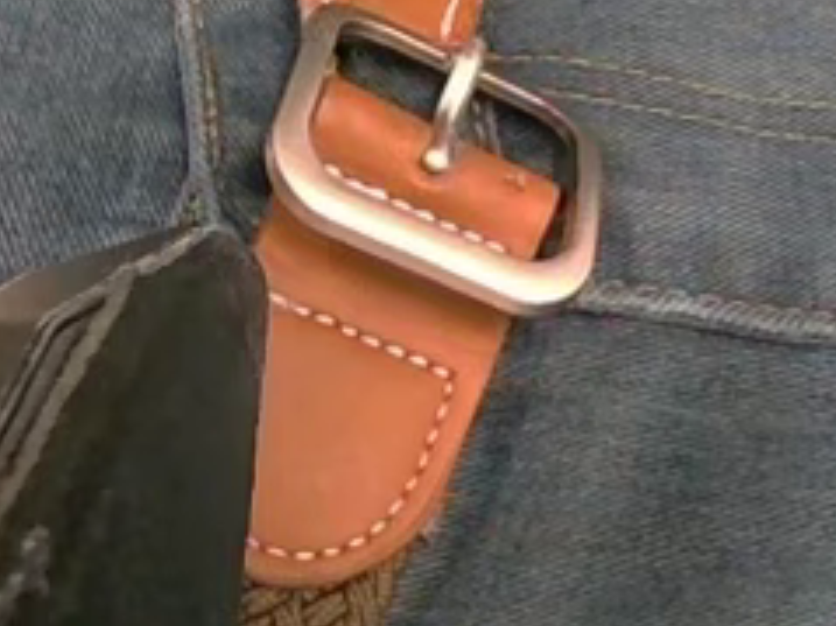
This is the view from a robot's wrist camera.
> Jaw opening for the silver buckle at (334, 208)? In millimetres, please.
40
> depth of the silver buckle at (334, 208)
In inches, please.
6.1
